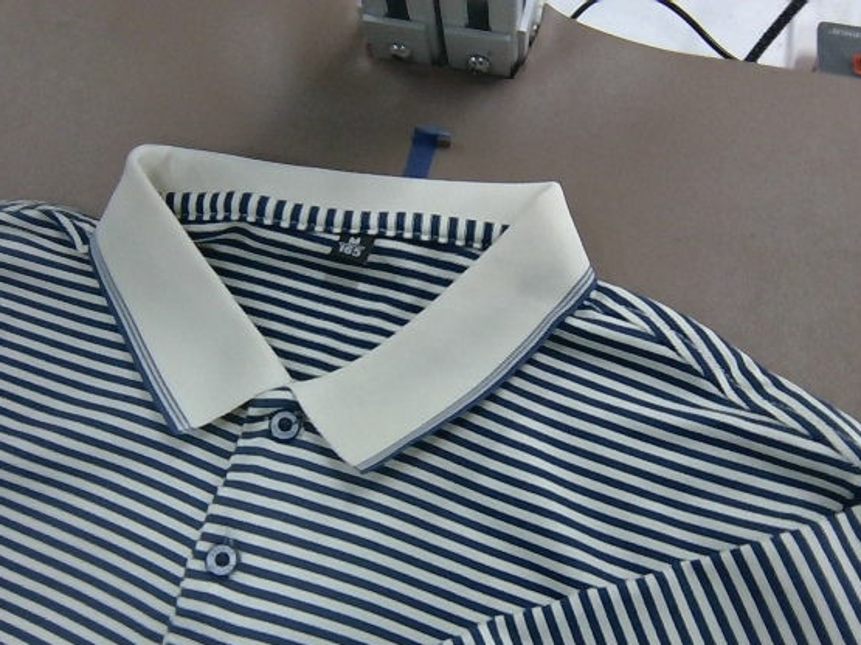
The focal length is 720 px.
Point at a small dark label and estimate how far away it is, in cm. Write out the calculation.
Position in the image: (352, 248)
Edge pixels: (332, 250), (371, 250)
Size in pixels = 371 - 332 = 39 px
Physical size ≈ 1.4 cm
Depth = focal length * physical size / size in pixels = 720 * 1.4 / 39 = 25.8 cm
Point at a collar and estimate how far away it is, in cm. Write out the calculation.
Position in the image: (204, 357)
Edge pixels: (107, 293), (545, 335)
Size in pixels = sqrt((545 - 107)^2 + (335 - 293)^2) = 440 px
Physical size ≈ 16.7 cm
Depth = focal length * physical size / size in pixels = 720 * 16.7 / 440 = 27.3 cm
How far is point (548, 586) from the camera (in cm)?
23.5
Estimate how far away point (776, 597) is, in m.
0.224
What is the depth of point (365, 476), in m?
0.252
